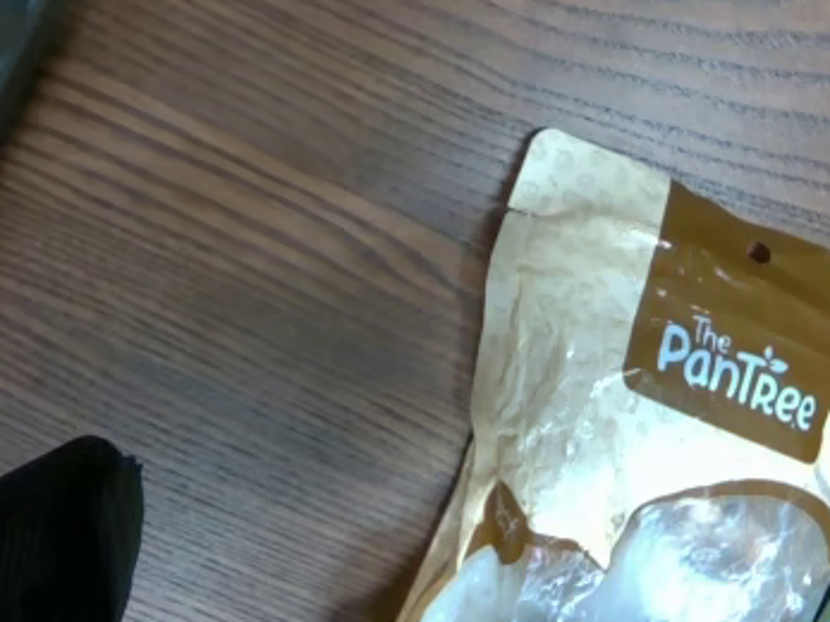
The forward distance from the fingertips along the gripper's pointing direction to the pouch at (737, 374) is 10 centimeters.
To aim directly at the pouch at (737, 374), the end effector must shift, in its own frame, down.
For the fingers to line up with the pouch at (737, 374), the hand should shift 7 centimeters to the right.
